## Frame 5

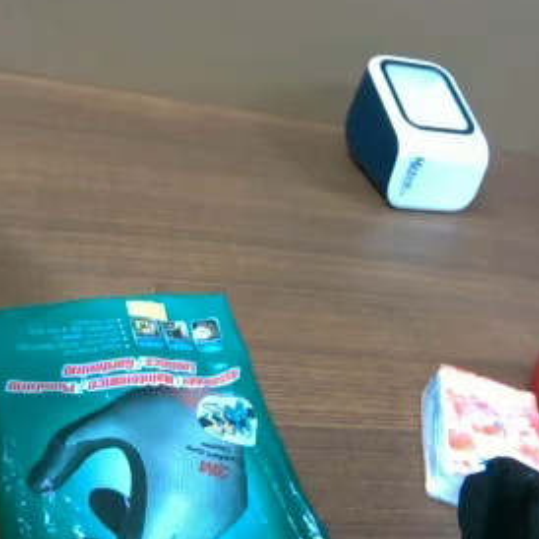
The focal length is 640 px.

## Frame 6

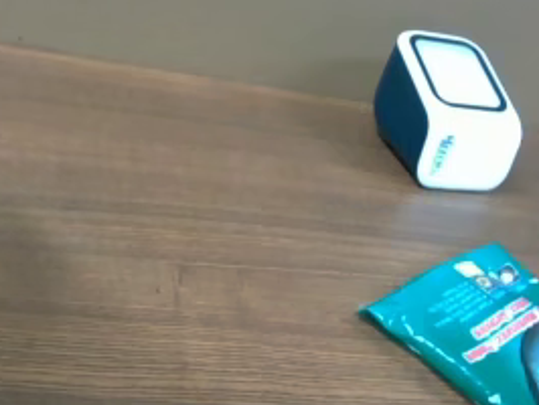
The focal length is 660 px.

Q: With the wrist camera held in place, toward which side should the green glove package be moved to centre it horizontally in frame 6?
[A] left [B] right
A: A
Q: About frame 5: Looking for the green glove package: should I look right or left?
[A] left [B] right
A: A
